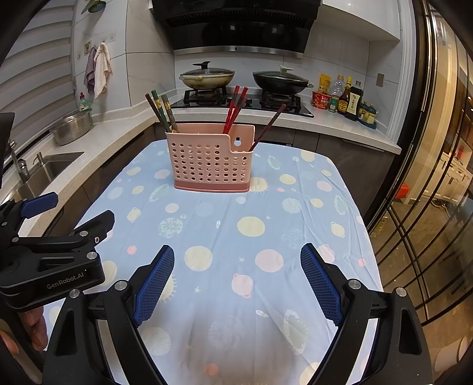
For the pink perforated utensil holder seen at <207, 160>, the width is 0.18 m.
